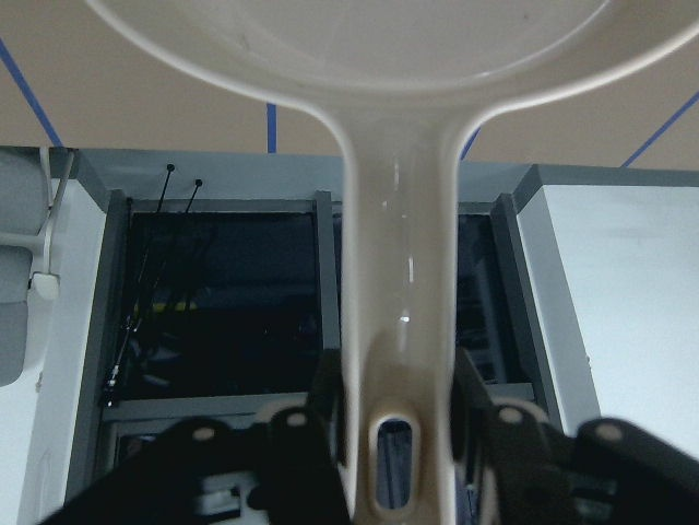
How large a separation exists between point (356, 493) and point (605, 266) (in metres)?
1.82

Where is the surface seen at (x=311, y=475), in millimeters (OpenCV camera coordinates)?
(-7, 37, 87)

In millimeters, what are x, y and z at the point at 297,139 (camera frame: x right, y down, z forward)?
(-60, -129, 538)

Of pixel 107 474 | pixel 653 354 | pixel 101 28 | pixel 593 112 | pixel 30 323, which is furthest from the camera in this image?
pixel 653 354

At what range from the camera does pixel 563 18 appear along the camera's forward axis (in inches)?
6.66

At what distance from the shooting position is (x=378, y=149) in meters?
0.14

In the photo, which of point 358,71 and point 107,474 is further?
point 358,71

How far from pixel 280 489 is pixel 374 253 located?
0.228 ft

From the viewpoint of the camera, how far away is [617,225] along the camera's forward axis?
5.858 ft

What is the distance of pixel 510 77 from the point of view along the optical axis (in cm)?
16.6

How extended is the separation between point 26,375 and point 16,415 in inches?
4.30

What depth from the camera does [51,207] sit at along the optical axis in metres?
1.37

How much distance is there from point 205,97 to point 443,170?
40.2 centimetres

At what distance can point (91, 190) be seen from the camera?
1.67 meters

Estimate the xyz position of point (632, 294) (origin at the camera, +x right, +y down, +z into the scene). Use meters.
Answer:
(0.940, 0.113, 1.702)

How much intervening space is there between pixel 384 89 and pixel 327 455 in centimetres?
11.7

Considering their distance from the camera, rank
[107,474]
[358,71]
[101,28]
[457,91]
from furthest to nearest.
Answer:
1. [101,28]
2. [358,71]
3. [457,91]
4. [107,474]

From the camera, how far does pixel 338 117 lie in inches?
5.68

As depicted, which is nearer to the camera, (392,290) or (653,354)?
(392,290)

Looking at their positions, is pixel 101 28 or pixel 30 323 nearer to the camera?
pixel 101 28

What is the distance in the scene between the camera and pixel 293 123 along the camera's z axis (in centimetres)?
51.4

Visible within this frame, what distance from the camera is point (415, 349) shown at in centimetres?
13.6
